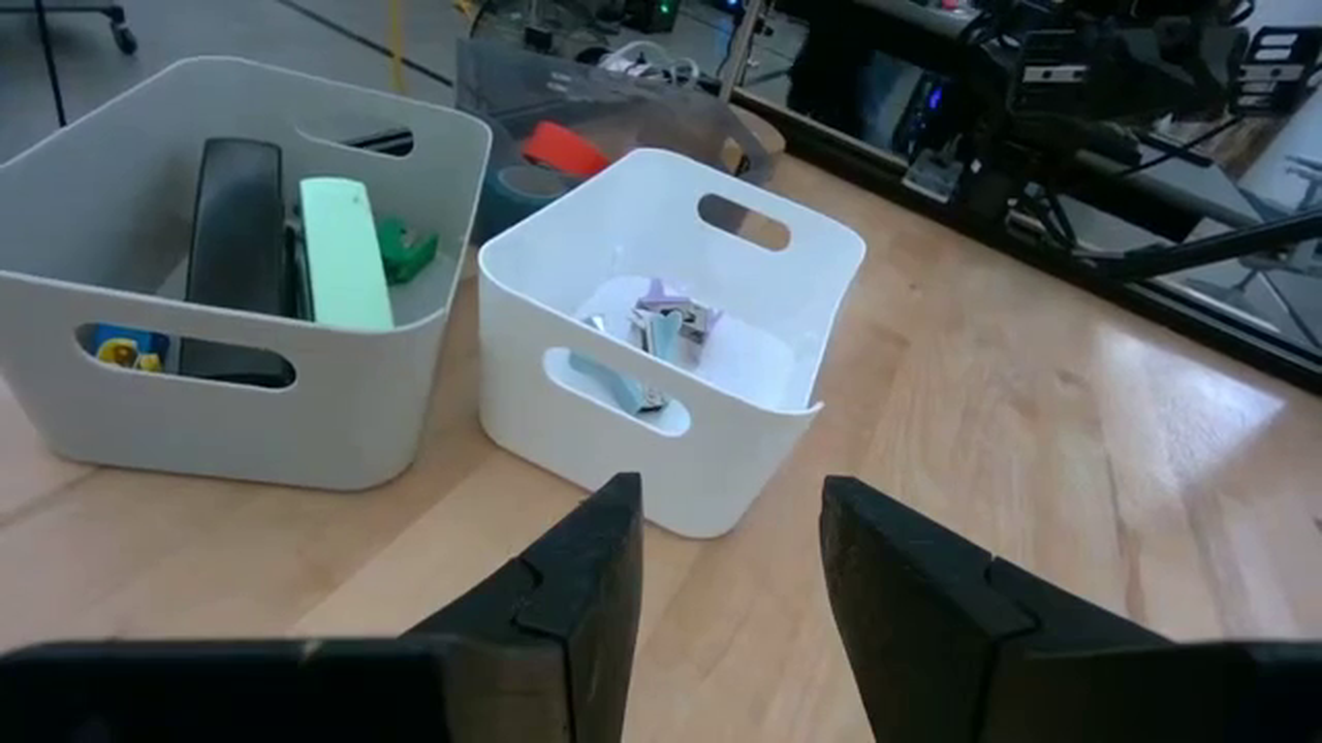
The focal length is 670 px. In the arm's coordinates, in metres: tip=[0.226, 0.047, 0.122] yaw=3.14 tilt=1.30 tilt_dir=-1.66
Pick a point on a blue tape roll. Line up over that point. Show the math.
Blue tape roll: pixel (521, 186)
Spot straight below the gripper: below the picture
Offset right in the picture ~ -0.077 m
Offset up in the picture ~ 0.335 m
Picture right, in the arm's axes = (cos(yaw), sin(yaw)) = (cos(3.14), sin(3.14)) = (-1.000, 0.002)
Picture up, in the arm's axes = (-sin(yaw), cos(yaw)) = (-0.002, -1.000)
Move = offset right * picture right + offset up * picture up = -0.077 * (-1.000, 0.002) + 0.335 * (-0.002, -1.000) = (0.076, -0.335) m
New position = tip + move = (0.226, 0.047) + (0.076, -0.335) = (0.302, -0.288) m
Distance to move = sqrt(0.076**2 + (-0.335)**2) = 0.344 m
Lined up before the move (within 0.02 m)? 0.344 >= 0.02, so no
